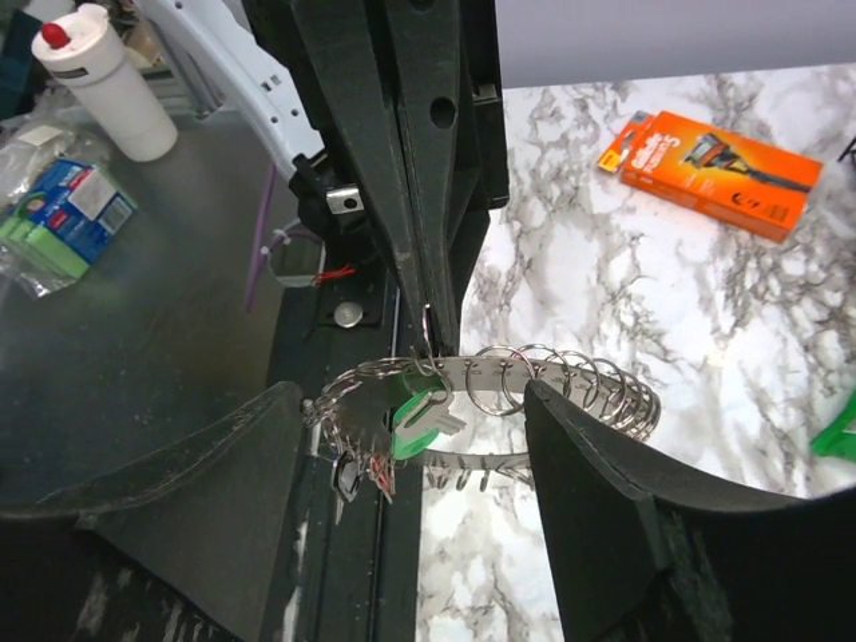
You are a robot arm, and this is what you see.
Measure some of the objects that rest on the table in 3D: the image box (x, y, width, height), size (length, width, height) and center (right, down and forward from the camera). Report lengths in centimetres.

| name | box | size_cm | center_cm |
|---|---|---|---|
| orange box | [621, 111, 202, 131] | [18.1, 10.6, 2.6] | [30.8, -15.7, 56.2] |

